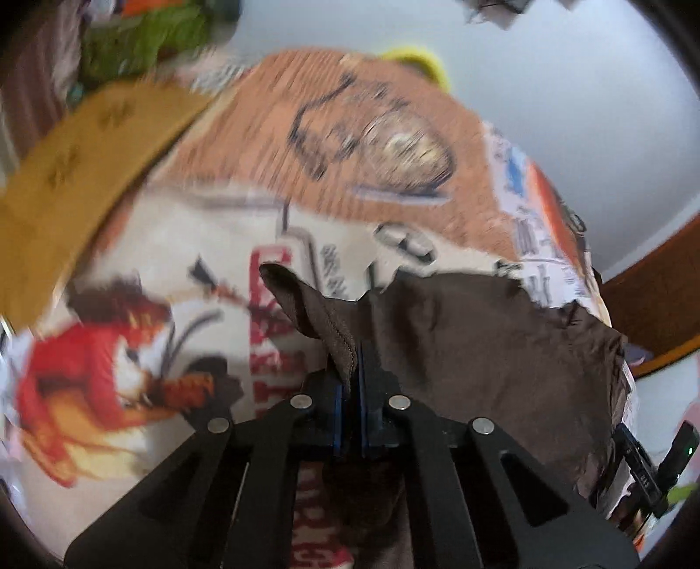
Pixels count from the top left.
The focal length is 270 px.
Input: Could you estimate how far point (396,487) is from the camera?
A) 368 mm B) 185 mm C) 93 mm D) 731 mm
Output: C
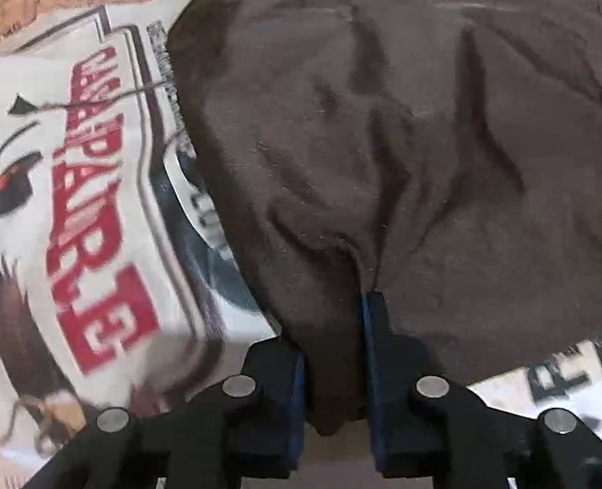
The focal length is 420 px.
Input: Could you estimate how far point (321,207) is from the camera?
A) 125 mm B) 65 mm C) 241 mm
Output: A
